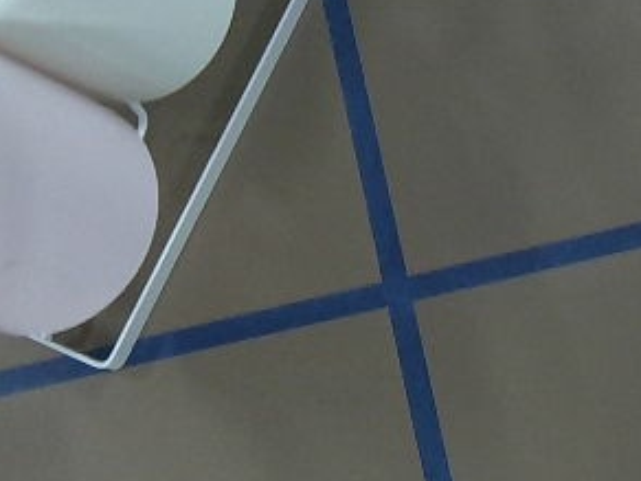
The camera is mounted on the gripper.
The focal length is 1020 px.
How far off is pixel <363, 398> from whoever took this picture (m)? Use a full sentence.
In this image, the depth of pixel <363, 398> is roughly 0.422m.

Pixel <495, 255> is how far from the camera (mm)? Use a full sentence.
Pixel <495, 255> is at a depth of 427mm.

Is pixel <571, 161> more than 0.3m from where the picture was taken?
Yes

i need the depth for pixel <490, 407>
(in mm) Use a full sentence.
The depth of pixel <490, 407> is 413mm.

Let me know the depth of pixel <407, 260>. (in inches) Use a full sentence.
The distance from the camera to pixel <407, 260> is 17.0in.

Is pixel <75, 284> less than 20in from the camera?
Yes

